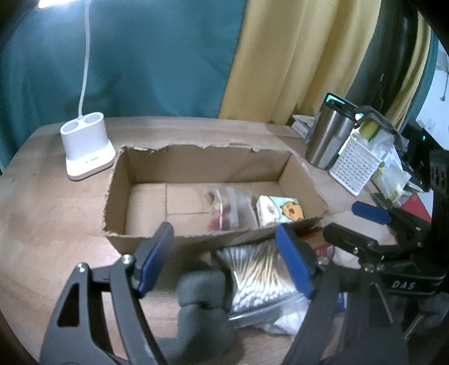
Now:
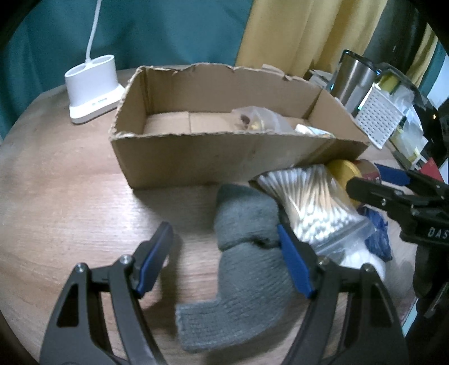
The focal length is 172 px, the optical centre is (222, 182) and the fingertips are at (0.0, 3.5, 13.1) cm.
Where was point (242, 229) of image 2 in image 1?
[192, 295]
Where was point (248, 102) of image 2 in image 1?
[217, 175]
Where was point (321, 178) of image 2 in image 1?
[268, 254]
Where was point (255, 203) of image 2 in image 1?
[203, 278]
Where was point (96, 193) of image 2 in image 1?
[93, 253]
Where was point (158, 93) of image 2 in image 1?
[139, 168]
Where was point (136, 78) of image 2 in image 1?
[119, 159]
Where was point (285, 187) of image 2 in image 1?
[235, 262]
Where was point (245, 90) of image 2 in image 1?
[215, 164]
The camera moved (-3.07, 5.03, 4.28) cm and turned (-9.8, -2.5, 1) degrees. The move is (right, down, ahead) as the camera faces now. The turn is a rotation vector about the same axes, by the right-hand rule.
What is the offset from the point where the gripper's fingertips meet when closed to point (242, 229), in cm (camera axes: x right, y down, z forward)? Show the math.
Match in image 1: (192, 295)
Lens distortion: too large to triangulate
Depth ≈ 10.0 cm
Right of the camera = (x - centre x) · depth / focal length = (242 - 222) · 10.0 / 172 = 1.2 cm
Down from the camera = (y - centre y) · depth / focal length = (229 - 182) · 10.0 / 172 = 2.7 cm
Offset = (right, down, depth) - fingertips = (1.2, 2.7, 10.0) - (0.0, 3.5, 13.1) = (1.2, -0.8, -3.1) cm
Is that point where the fingertips would close? maybe
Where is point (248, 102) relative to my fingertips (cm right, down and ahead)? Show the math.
Match in image 1: (217, 175)
Lens distortion: too large to triangulate
Depth ≈ 21.2 cm
Right of the camera ≈ 3.4 cm
Down from the camera ≈ -10.6 cm
Offset = (right, down, depth) - fingertips = (3.4, -10.6, 21.2) - (0.0, 3.5, 13.1) = (3.4, -14.1, 8.1) cm
Is that point where the fingertips would close? no
